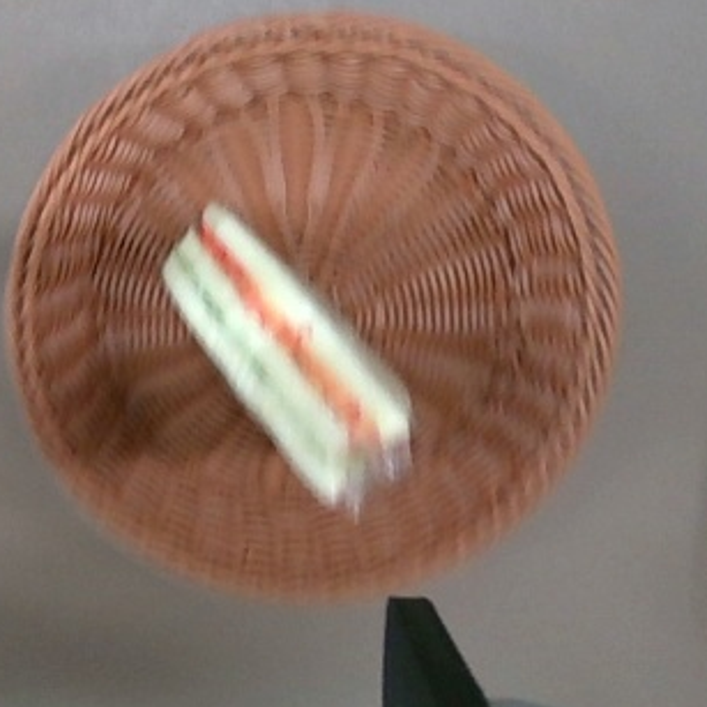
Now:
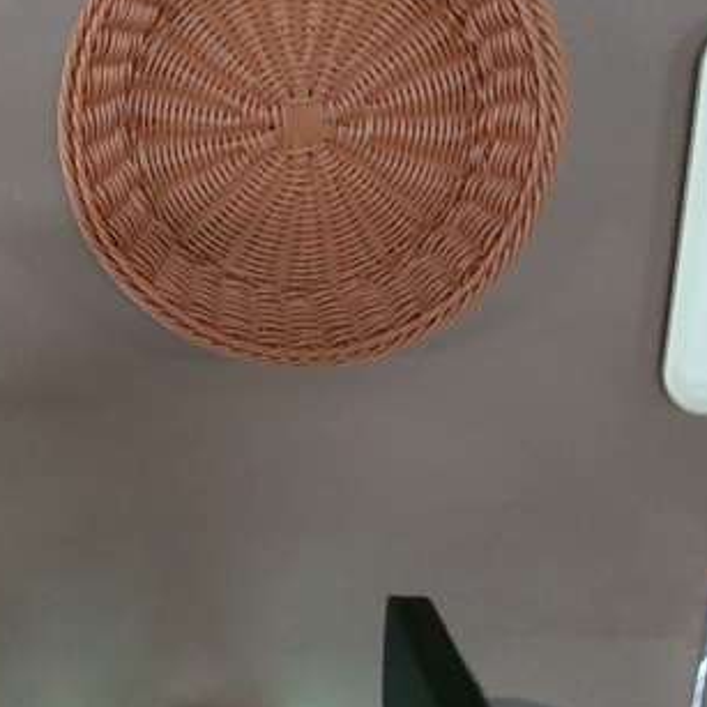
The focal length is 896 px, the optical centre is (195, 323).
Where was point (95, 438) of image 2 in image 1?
[49, 657]
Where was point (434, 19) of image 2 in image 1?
[458, 198]
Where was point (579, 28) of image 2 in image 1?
[628, 209]
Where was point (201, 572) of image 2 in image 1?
out of view
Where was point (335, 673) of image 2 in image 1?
out of view
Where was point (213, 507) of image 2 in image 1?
out of view
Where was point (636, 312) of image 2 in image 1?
[692, 531]
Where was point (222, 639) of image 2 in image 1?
out of view
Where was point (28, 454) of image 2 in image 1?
out of view
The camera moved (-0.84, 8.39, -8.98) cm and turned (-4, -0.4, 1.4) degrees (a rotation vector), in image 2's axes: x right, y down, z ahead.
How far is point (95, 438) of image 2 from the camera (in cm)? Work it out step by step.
Match in image 1: (49, 657)
Lens distortion: small
Corrected for the turn = (49, 657) rotated by (4, 0.4, -1.4) degrees = (66, 590)
Shift in y = 590 - 438 = 152 px
Pixels from centre = 590 - 323 = 267 px
Depth = (focal length * move down - pixels from centre * move ahead) / shift = (896 * 8.39 - 267 * (-8.98)) / 152 = (7517.44 - (-2397.66)) / 152 = 9915.1 / 152 = 65.2 cm
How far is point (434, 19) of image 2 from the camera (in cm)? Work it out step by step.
Match in image 1: (458, 198)
Lens distortion: small
Corrected for the turn = (458, 198) rotated by (4, 0.4, -1.4) degrees = (464, 127)
Shift in y = 127 - 19 = 108 px
Pixels from centre = 127 - 323 = -196 px
Depth = (focal length * move down - pixels from centre * move ahead) / shift = (896 * 8.39 - (-196) * (-8.98)) / 108 = (7517.44 - 1760.08) / 108 = 5757.36 / 108 = 53.3 cm
